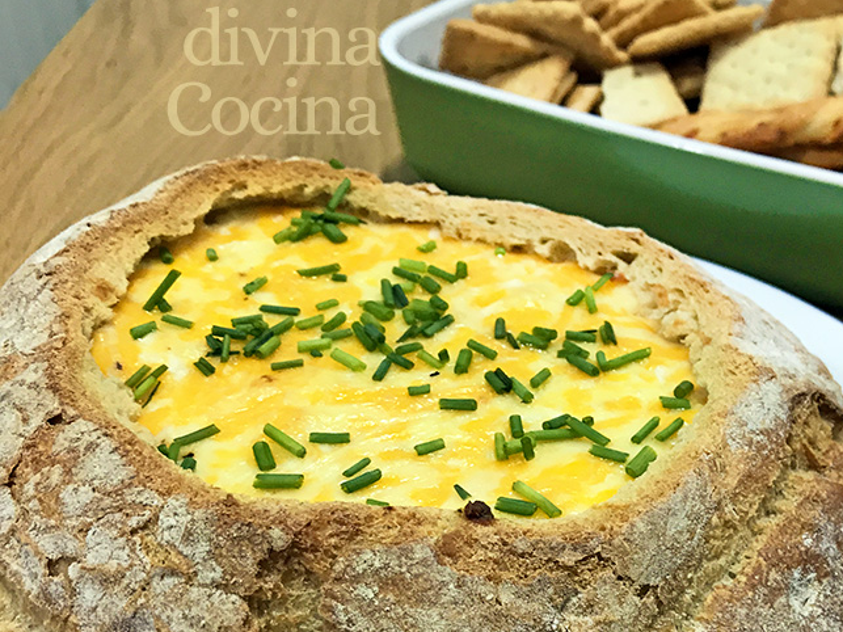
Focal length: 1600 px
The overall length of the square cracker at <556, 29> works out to 58 mm.
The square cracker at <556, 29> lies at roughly 578 mm from the camera.
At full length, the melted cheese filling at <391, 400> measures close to 158 mm.
